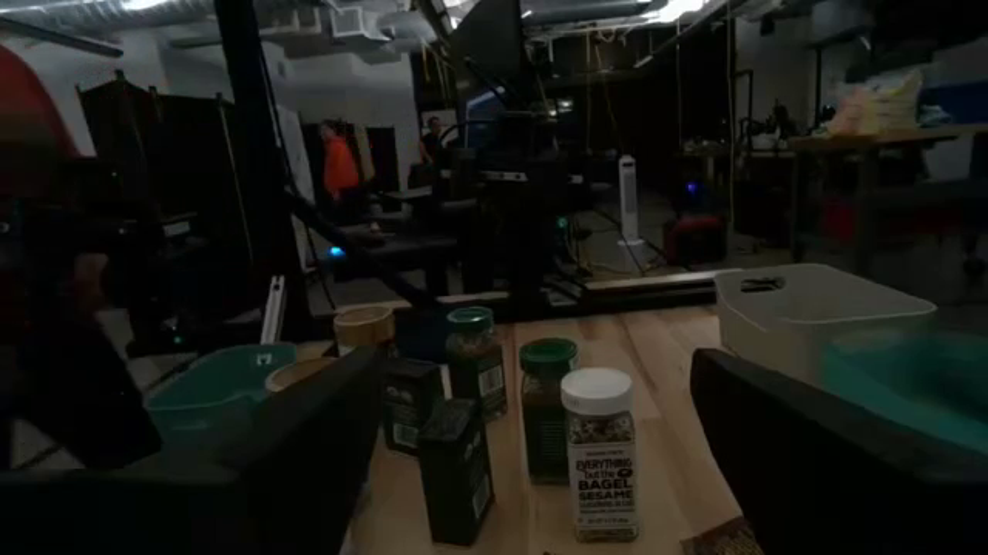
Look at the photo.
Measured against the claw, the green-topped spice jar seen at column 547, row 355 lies right.
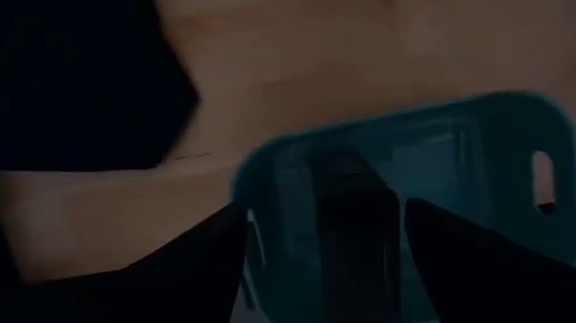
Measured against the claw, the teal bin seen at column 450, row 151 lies right.
